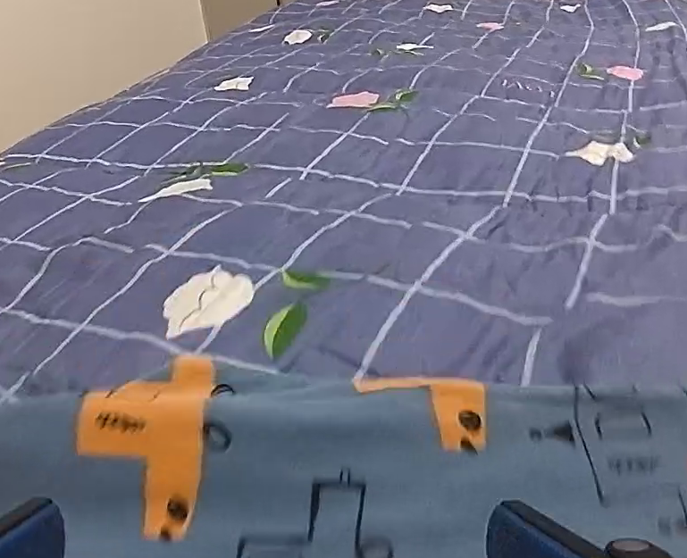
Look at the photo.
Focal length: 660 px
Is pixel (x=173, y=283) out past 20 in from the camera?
no
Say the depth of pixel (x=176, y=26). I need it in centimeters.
around 186.1 cm
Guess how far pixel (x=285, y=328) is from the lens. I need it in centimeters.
around 27.6 cm
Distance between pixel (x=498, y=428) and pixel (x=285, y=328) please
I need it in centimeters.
around 10.8 cm
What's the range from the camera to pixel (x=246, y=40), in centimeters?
around 91.8 cm
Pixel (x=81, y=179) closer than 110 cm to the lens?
yes
